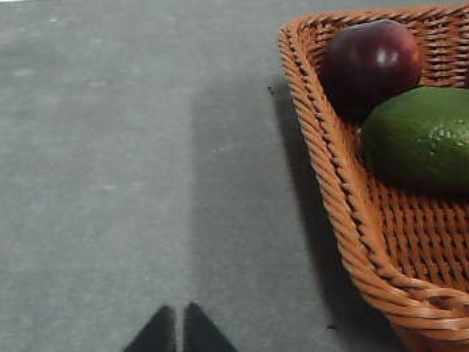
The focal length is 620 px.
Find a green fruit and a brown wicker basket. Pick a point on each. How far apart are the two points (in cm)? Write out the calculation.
Green fruit: pixel (456, 140), depth ≈ 29.9 cm
Brown wicker basket: pixel (422, 258), depth ≈ 29.0 cm
Difference across the image ≈ 5.9 cm
Depth difference = 29.9 - 29.0 = 0.9 cm
Total distance = √(difference across the image² + depth difference²) = √(5.9² + 0.9²) = 6.0 cm
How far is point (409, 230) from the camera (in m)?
0.307
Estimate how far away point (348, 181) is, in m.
0.255
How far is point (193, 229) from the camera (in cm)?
33.6
